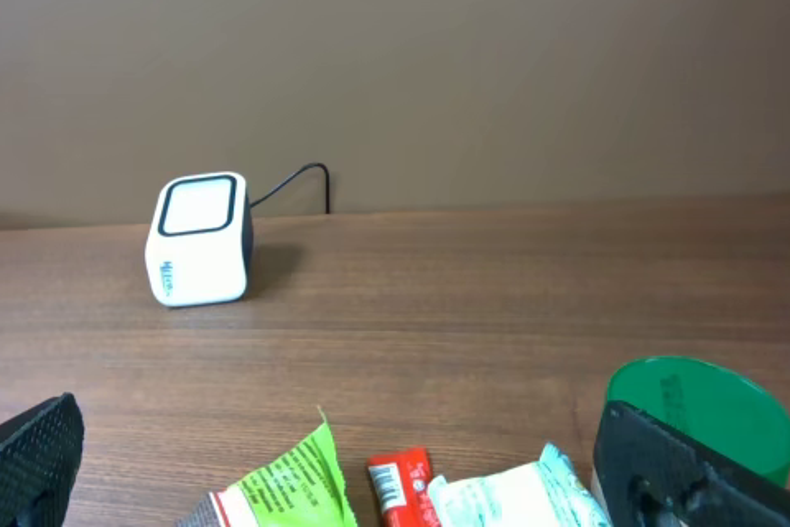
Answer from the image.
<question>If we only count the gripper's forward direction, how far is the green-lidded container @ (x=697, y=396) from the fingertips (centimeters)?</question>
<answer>9.9 centimeters.</answer>
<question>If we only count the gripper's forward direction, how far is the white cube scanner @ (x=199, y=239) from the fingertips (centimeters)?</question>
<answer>36.3 centimeters.</answer>
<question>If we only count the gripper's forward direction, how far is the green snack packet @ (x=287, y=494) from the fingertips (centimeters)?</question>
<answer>11.5 centimeters.</answer>
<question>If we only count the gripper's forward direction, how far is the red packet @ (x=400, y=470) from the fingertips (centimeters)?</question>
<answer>14.6 centimeters.</answer>
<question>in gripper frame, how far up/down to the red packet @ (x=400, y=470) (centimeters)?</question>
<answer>17.8 centimeters down.</answer>
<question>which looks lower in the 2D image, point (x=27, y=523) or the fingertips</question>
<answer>Point (x=27, y=523).</answer>
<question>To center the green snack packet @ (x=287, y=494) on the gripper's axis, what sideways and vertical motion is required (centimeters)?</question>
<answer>2.7 centimeters left / 16.0 centimeters down.</answer>
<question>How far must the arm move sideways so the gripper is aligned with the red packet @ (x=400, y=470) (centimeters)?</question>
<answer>3.4 centimeters right.</answer>
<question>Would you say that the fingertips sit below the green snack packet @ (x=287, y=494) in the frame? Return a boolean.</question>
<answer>False.</answer>
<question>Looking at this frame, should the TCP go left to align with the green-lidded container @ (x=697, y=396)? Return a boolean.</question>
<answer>False</answer>
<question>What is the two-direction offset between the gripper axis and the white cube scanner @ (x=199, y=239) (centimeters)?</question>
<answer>12.8 centimeters left / 13.8 centimeters down.</answer>
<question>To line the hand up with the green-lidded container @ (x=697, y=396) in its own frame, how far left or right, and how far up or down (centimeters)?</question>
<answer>14.7 centimeters right / 8.2 centimeters down.</answer>
